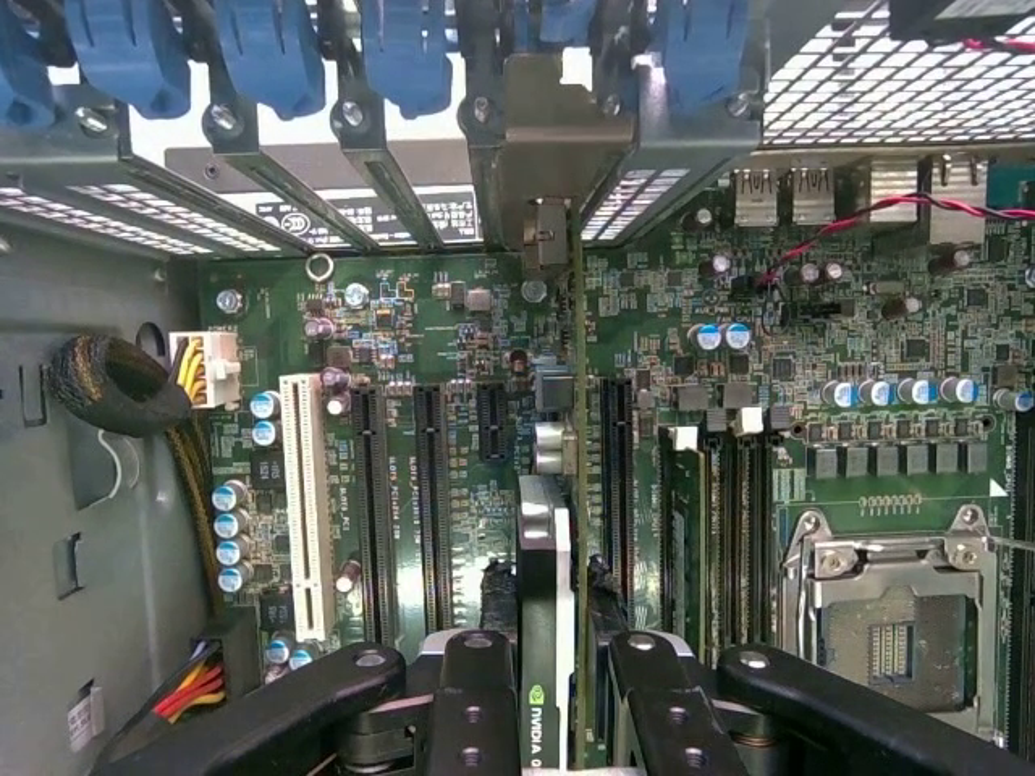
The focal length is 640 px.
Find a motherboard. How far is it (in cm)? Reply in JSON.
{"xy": [796, 451], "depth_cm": 21.6}
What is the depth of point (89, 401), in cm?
14.7
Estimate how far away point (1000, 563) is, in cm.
22.0
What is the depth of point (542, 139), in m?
0.10
